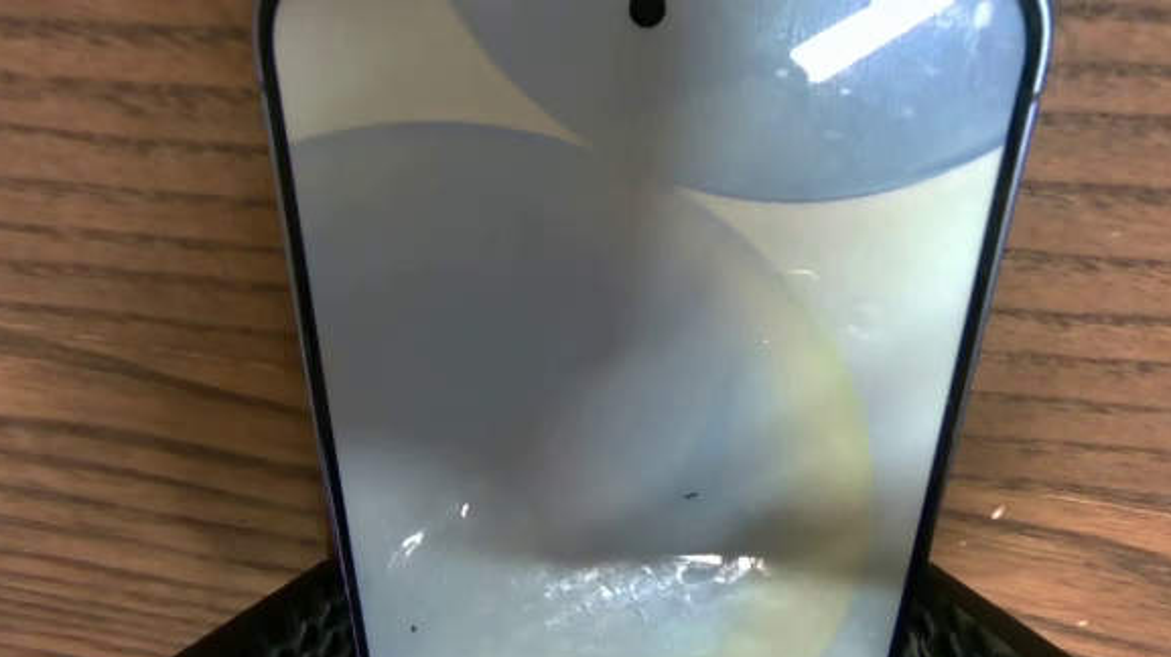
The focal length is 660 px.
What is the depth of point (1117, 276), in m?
0.081
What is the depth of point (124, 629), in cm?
10.5
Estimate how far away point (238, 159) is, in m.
0.076
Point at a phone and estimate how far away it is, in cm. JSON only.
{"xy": [646, 203], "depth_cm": 6.6}
